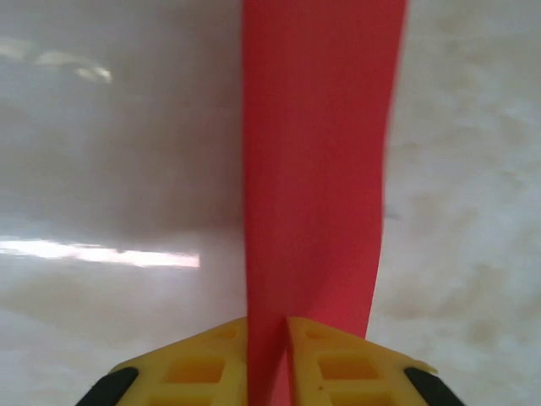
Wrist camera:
claw alignment to the red paper sheet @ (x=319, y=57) ... right: 1.6cm, up: 6.9cm
gripper advance to level with the red paper sheet ... 5.3cm
